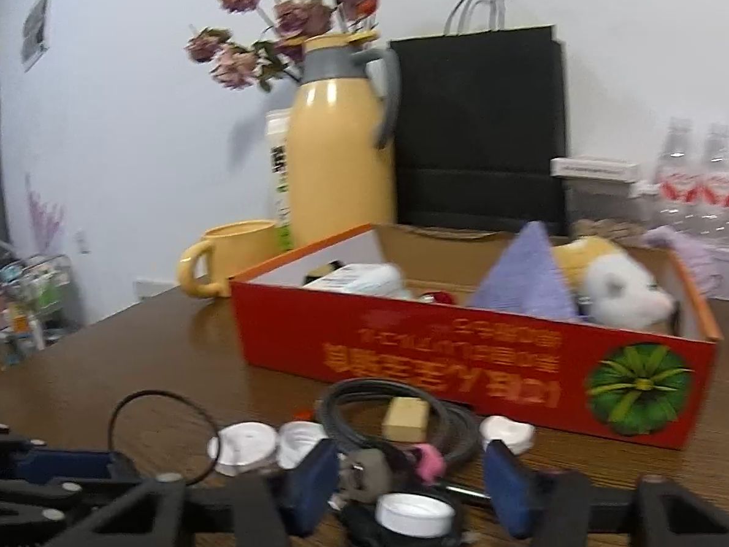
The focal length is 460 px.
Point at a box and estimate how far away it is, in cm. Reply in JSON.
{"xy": [637, 387], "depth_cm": 22.1}
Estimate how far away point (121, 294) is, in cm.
129.3
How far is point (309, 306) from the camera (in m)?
0.289
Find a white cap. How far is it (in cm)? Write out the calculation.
Location: (409, 514)
Edges: (376, 508), (452, 521)
Apparent size = √((452 - 376)² + (521 - 508)²) = 77 px
Real size ≈ 3.0 cm
Depth = focal length · real size / apparent size = 460 · 3.0 / 77 = 17.9 cm
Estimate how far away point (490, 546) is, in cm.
18.1
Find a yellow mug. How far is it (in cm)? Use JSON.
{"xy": [232, 249], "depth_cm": 48.0}
